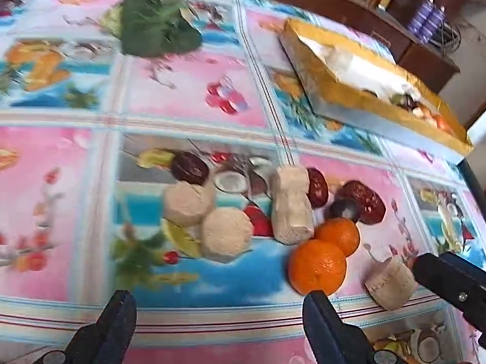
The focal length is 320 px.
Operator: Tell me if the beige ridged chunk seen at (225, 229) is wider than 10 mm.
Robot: yes
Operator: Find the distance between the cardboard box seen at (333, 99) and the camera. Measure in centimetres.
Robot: The cardboard box seen at (333, 99) lies at roughly 28.8 cm from the camera.
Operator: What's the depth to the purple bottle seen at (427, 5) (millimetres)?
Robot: In camera coordinates, the purple bottle seen at (427, 5) has a depth of 971 mm.
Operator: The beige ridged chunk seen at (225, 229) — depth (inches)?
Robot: The camera is separated from the beige ridged chunk seen at (225, 229) by 7.0 in.
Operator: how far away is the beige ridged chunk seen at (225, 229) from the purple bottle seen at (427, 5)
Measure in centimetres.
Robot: The real-world distance between the purple bottle seen at (427, 5) and the beige ridged chunk seen at (225, 229) is approximately 156.6 cm.
